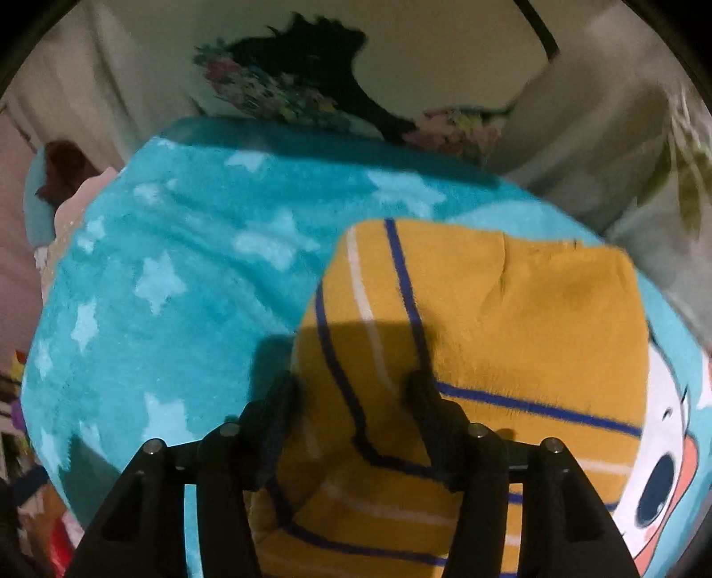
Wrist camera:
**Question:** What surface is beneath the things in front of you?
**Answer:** They are on a soft turquoise-blue fabric with a pattern of pale stars.

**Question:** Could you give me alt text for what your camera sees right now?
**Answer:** A black two-fingered gripper hovers over mustard-yellow fabric with dark blue and pale stripes, lying on star-patterned blue fabric.

**Question:** Distance from camera: which is greater, the spot at (425,140) or the spot at (297,342)? Answer in a sentence.
**Answer:** Comparing the spot at (297,342) and the spot at (425,140), the more distant object is the spot at (425,140).

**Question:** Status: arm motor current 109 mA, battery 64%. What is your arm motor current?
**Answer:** My arm motor current is 109 mA.

**Question:** How far does the garment near (512,320) lie from the point of view of this shot? Answer in a sentence.
**Answer:** From where the picture was taken, the garment near (512,320) is about 4.4 in away.

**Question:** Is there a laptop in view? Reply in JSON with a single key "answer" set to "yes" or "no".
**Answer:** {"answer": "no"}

**Question:** Please identify which of the spot at (347,441) and the spot at (327,260) is nearest the camera. Answer in a sentence.
**Answer:** In the depth comparison of the spot at (347,441) and the spot at (327,260), the closer one is the spot at (347,441).

**Question:** Measure the straight-line distance from the spot at (249,275) to the spot at (198,285). Answer in a sentence.
**Answer:** The straight-line distance between the spot at (249,275) and the spot at (198,285) is 1.6 in.

